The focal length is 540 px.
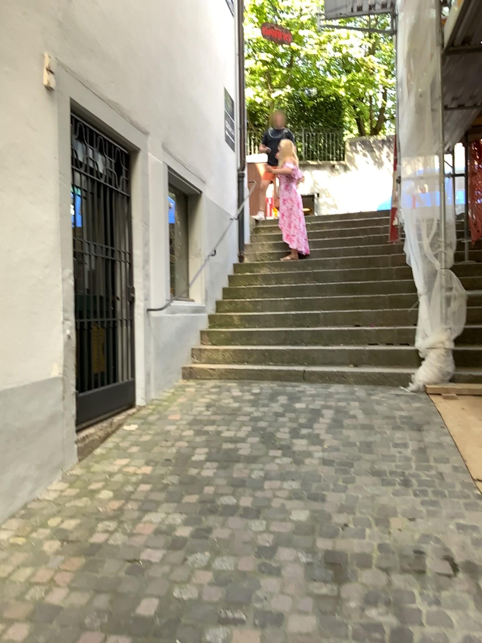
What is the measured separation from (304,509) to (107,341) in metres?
2.04

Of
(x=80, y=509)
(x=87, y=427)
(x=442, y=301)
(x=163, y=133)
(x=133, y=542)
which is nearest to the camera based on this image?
(x=133, y=542)

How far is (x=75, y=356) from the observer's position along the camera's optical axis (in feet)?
11.7

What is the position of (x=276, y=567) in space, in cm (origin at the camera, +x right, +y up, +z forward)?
(14, -102, 220)

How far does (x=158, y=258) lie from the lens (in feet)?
15.8

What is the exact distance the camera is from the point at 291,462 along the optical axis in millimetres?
3195

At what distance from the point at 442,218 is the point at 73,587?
381 centimetres

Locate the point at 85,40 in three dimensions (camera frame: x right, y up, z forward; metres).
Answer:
(-1.03, 1.84, 3.54)

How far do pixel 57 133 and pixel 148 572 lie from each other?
2448mm

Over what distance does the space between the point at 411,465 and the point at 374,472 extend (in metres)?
0.24

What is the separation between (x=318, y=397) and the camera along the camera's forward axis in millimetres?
4406

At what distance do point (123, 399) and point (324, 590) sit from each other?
8.30 ft

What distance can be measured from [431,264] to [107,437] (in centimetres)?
292

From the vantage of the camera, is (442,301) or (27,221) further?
(442,301)

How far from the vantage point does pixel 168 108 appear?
4965 millimetres

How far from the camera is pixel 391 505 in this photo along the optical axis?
2631 millimetres

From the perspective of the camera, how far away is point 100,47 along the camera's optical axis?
3.73 metres

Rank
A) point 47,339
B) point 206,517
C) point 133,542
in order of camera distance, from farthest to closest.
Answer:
point 47,339 > point 206,517 > point 133,542

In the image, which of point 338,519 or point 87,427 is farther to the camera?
point 87,427

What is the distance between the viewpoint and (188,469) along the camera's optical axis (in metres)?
3.18

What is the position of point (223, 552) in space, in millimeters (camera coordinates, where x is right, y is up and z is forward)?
(-81, -1010, 2324)

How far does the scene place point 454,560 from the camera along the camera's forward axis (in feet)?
7.17

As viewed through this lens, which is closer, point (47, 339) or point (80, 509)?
point (80, 509)
